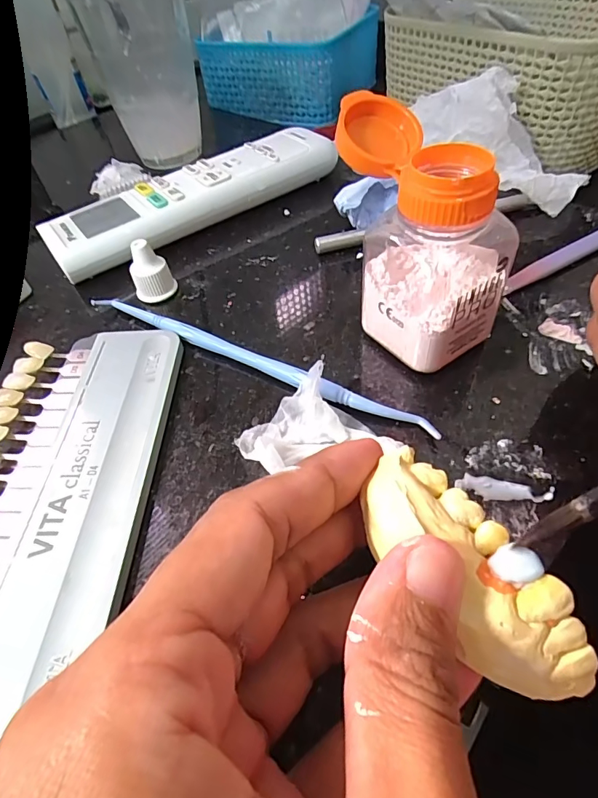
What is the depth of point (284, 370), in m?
0.175
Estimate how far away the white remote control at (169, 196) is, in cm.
25.3
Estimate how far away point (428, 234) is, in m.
0.143
